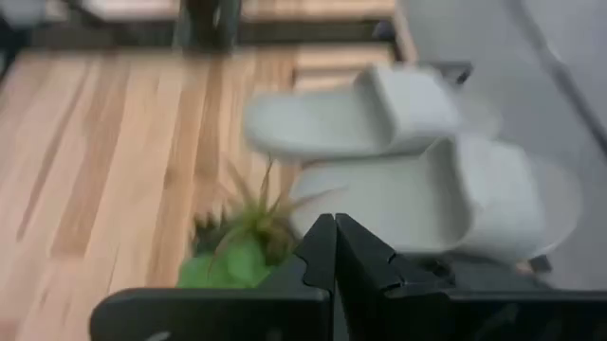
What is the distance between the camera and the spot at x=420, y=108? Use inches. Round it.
11in
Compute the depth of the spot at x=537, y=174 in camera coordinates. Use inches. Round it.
11in
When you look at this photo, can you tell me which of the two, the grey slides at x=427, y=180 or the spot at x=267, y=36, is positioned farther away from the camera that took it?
the spot at x=267, y=36
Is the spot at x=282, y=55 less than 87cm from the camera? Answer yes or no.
yes
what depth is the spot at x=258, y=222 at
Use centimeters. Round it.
27cm
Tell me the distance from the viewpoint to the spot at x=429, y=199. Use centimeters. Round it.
27cm
